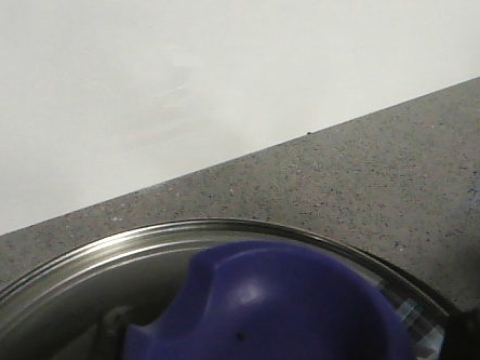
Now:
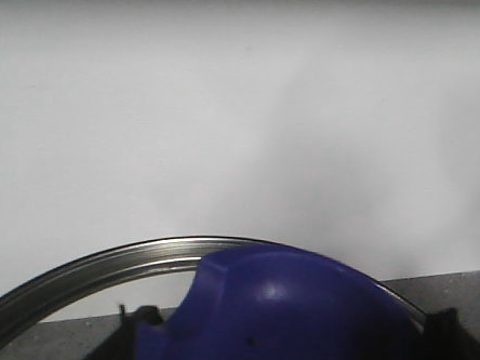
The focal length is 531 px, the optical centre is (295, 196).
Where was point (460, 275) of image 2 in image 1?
[136, 193]
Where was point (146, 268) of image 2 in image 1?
moved
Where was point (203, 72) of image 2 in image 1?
out of view
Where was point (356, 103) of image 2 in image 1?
out of view
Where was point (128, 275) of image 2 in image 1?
moved
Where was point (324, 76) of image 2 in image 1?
out of view
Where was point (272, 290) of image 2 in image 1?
moved
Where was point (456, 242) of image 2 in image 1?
[110, 154]
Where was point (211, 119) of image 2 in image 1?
out of view
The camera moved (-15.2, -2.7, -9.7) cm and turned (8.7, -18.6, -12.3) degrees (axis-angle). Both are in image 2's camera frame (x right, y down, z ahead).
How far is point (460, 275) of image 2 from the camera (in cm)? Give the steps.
In image 1: (136, 193)
Lens distortion: small
With the camera's turn undone = (136, 193) rotated by (-8.7, 18.6, 12.3) degrees = (307, 258)
Shift in x = 307 - 460 = -153 px
Pixels from centre = 307 - 295 = 12 px
Depth = (focal length * move right - pixels from centre * move ahead) / shift = (531 * (-15.2) - 12 * (-9.7)) / (-153) = (-8071.2 - (-116.4)) / (-153) = -7954.8 / (-153) = 52.0 cm
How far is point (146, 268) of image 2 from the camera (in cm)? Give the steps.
In image 1: it moved, so can't triangulate
Depth by eye ~ 16.8 cm
